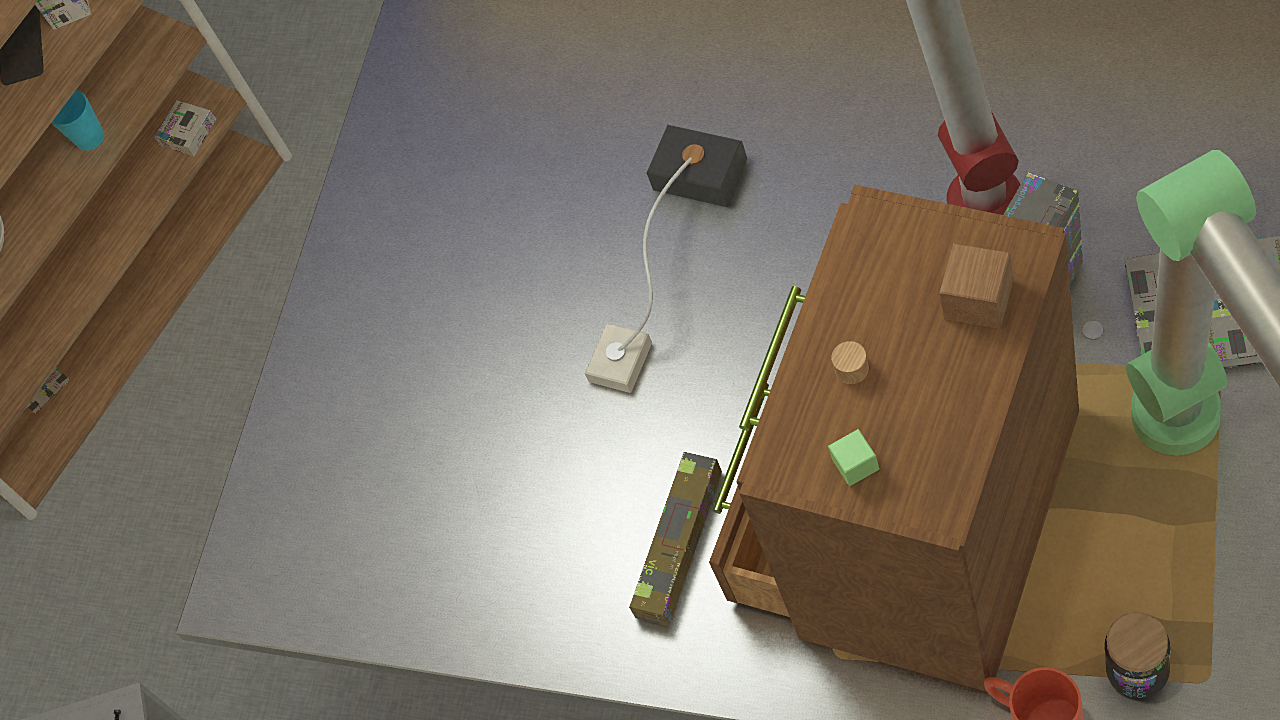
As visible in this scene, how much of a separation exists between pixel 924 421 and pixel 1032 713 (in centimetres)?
44.0

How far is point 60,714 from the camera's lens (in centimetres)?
290.4

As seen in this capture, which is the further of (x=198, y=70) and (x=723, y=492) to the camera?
(x=198, y=70)

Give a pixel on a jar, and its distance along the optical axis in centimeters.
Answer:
(1137,655), 230.4 centimeters

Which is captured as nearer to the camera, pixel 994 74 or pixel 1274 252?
pixel 1274 252

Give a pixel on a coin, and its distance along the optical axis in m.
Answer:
(1092, 330), 2.591 m

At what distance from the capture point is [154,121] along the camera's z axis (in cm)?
395.7

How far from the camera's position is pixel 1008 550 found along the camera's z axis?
2309 millimetres

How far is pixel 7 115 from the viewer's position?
139.02 inches

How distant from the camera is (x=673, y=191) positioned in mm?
2789

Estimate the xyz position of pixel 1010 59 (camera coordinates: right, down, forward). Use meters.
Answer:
(0.467, -0.379, 2.790)

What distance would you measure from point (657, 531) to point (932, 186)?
0.563 metres

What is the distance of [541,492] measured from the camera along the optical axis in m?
2.644

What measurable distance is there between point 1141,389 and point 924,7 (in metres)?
0.494

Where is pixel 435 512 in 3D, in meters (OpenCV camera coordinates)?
(-0.246, 0.183, 2.661)

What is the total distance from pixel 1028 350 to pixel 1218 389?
368mm

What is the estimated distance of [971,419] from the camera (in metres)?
2.126

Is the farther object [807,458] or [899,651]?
[899,651]

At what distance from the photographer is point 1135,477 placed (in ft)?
8.189
